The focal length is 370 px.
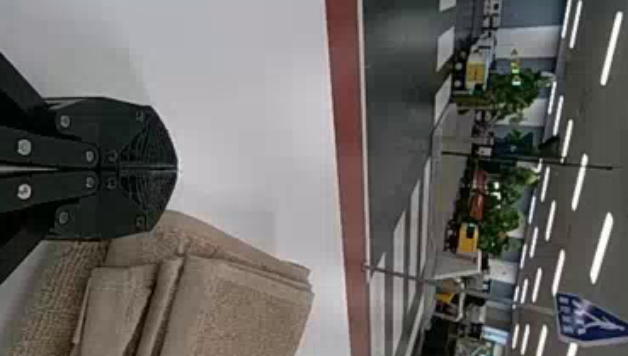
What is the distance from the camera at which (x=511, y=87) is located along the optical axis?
8.260 metres

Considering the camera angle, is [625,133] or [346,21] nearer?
[346,21]

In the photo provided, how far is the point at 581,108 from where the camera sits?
8530mm

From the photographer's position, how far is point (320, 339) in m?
0.501

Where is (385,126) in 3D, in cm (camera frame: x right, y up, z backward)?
(75.0, 54.1, -391.4)

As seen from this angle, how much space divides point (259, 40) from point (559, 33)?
15.313 meters

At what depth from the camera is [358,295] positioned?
368.7cm

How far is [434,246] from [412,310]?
1.900 metres

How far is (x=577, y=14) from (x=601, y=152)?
583.5 centimetres

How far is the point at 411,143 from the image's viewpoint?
16.445ft

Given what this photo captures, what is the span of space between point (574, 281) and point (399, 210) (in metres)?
4.802

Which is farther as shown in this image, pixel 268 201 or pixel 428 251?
pixel 428 251

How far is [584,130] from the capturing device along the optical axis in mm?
8025

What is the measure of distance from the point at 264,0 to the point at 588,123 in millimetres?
9478

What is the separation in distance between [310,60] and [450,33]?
7642 millimetres

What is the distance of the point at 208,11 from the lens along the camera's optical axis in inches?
9.96

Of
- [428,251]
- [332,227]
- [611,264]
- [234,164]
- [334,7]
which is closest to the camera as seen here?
[234,164]

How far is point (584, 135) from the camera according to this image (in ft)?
26.170

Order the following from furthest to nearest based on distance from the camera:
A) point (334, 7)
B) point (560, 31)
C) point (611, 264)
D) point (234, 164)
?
point (560, 31) > point (611, 264) > point (334, 7) > point (234, 164)

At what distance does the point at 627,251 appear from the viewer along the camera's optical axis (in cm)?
504.0

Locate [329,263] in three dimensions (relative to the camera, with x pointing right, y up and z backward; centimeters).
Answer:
(2.0, -11.2, -49.0)

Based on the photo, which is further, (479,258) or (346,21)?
(479,258)

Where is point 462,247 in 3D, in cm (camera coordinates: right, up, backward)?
(333.4, -157.3, -847.7)
